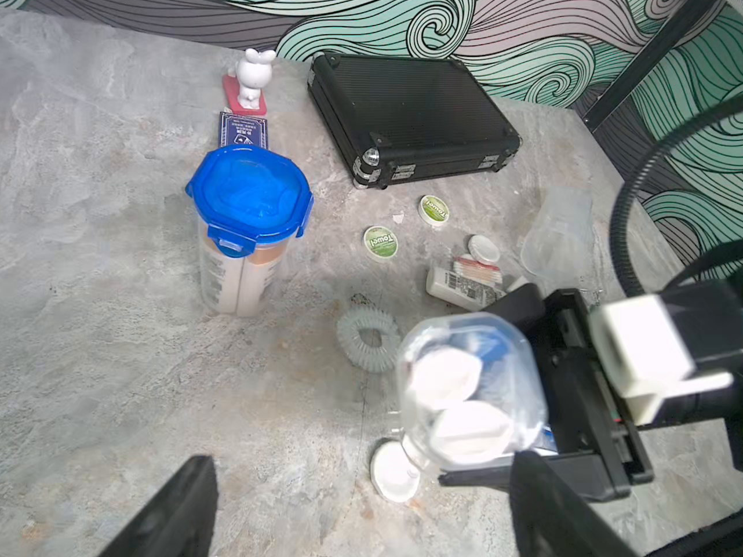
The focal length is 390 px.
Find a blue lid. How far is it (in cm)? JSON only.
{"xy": [248, 189], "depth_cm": 28.8}
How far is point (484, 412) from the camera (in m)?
0.18
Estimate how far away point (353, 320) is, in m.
0.42
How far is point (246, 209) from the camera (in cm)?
28.0
